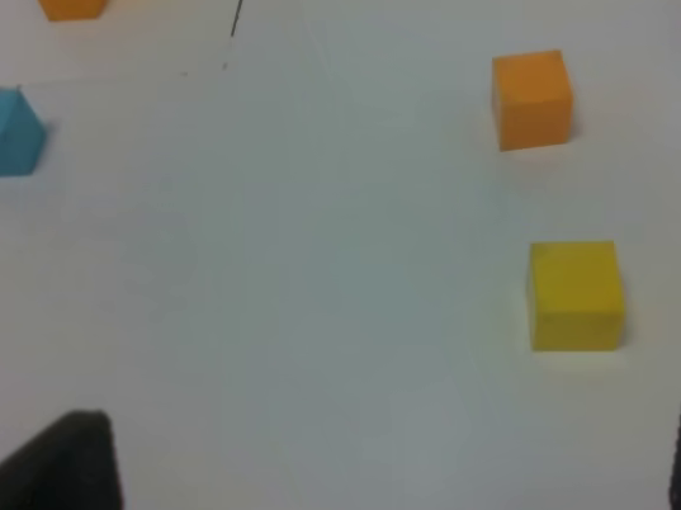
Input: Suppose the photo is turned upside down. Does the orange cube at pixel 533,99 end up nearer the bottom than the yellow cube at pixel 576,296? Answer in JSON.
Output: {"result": "yes"}
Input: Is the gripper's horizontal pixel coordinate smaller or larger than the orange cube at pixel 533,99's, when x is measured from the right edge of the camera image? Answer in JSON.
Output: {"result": "larger"}
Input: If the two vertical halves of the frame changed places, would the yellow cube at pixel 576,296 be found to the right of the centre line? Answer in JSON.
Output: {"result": "no"}
